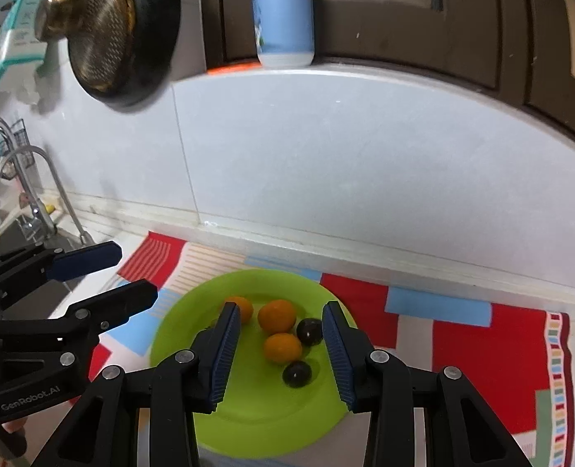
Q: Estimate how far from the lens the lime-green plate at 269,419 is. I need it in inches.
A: 7.3 in
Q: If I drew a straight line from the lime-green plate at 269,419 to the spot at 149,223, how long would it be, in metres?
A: 0.346 m
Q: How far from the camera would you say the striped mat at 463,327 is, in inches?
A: 9.6 in
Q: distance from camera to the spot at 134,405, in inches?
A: 2.3 in
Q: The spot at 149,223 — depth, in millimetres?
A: 382 mm
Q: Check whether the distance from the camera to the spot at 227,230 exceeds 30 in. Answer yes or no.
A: no
